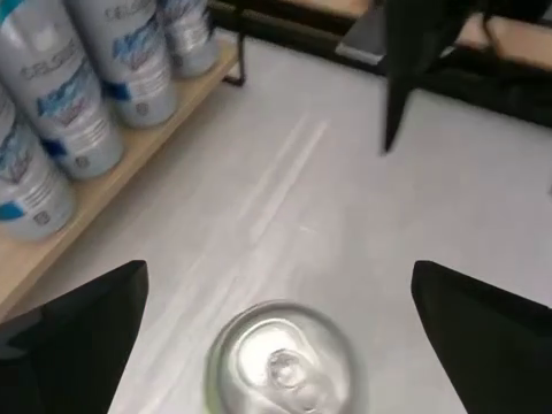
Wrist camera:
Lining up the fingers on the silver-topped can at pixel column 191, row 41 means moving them 2 inches to the left and 3 inches up.
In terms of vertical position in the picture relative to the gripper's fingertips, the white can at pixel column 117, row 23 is further up.
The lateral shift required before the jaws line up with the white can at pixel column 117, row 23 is 4 inches to the left.
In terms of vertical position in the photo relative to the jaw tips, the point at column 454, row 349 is further down.
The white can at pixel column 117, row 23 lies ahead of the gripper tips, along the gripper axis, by 6 inches.
